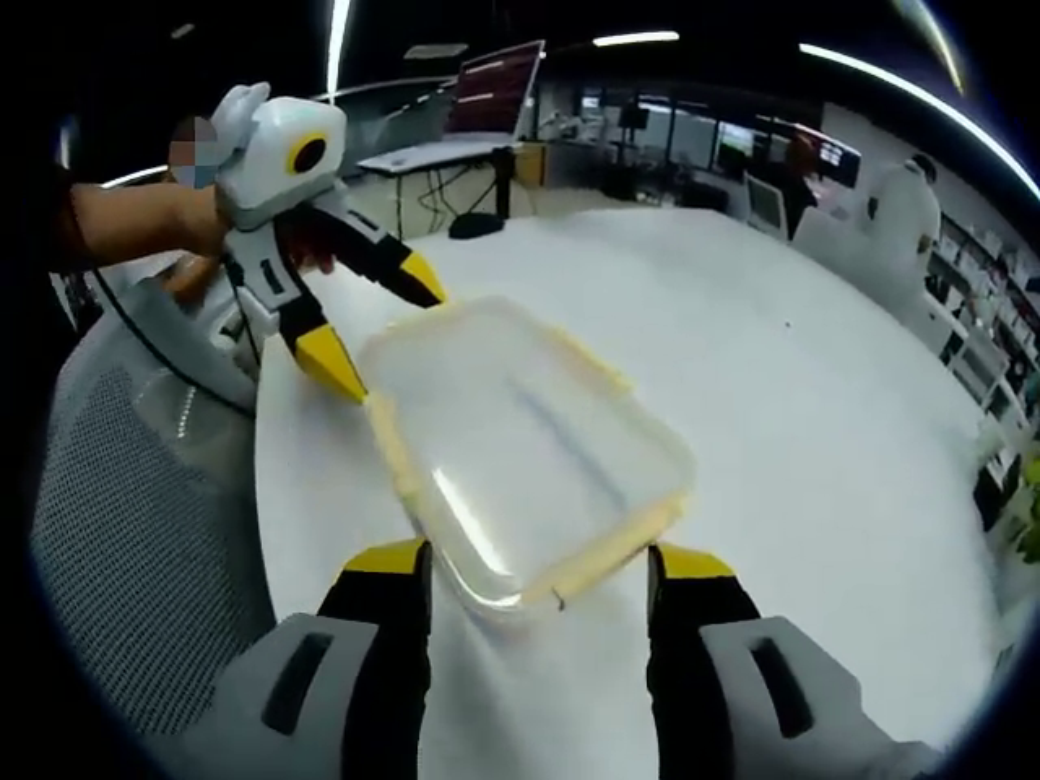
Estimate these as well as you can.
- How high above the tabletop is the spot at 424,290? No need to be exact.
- Roughly 0.08 metres.
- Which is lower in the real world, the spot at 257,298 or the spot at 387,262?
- The spot at 387,262.
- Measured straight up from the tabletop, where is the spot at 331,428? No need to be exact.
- Roughly 0.00 metres.
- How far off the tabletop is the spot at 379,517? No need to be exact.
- Roughly 0.00 metres.
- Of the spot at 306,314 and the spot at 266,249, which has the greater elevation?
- The spot at 266,249.
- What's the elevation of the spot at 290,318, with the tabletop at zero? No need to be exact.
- Roughly 0.11 metres.
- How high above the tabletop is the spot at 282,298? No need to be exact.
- Roughly 0.12 metres.
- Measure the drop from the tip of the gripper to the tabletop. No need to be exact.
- Roughly 0.05 metres.
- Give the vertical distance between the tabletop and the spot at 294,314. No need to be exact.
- Roughly 0.11 metres.
